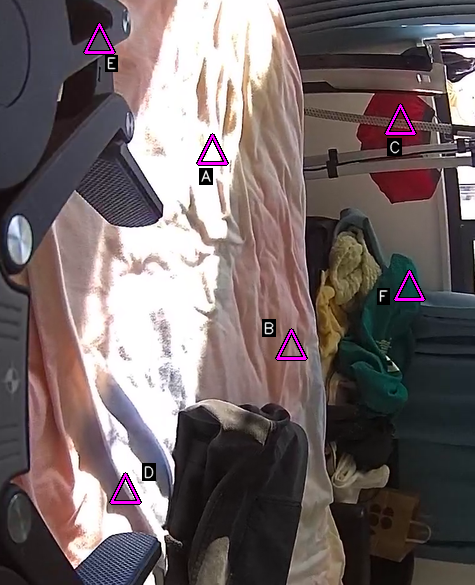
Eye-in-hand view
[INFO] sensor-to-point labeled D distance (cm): 40.7
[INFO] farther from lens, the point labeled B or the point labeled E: point labeled B
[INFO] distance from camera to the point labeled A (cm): 59.2
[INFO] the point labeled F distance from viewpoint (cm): 167.4
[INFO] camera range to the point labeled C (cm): 126.9
